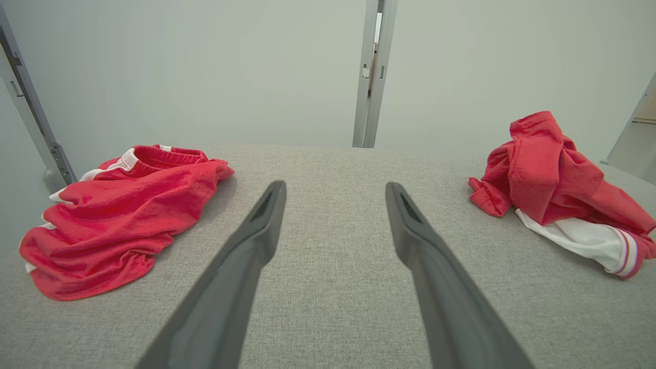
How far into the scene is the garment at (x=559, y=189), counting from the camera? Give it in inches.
11.0 inches.
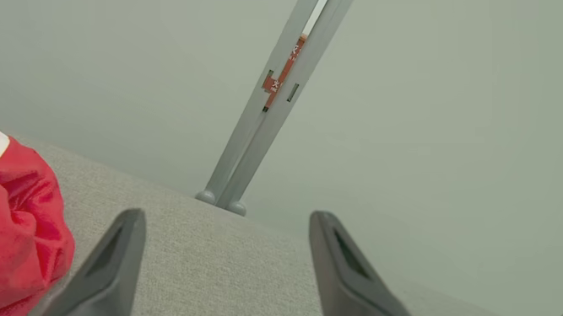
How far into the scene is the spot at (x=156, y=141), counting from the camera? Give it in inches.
29.5 inches.
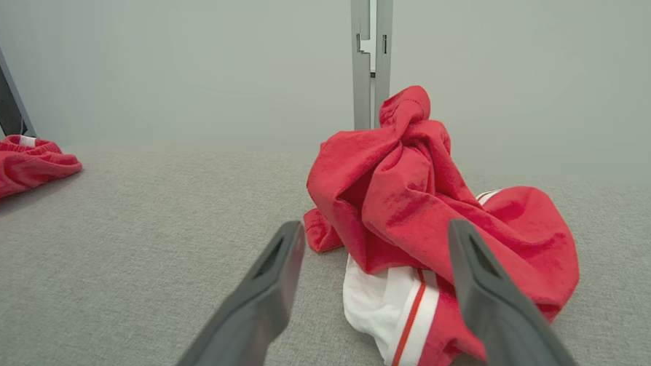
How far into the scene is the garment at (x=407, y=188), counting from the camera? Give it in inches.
8.7 inches.
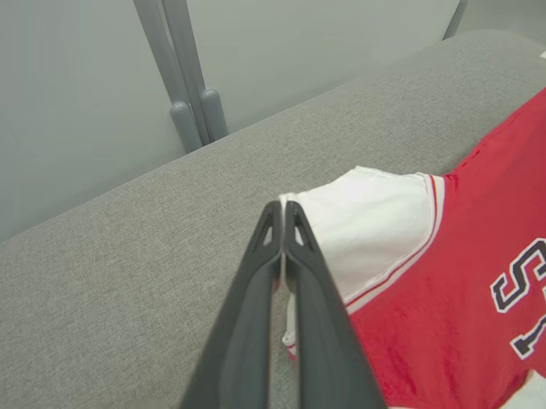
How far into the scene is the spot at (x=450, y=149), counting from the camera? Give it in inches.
11.7 inches.
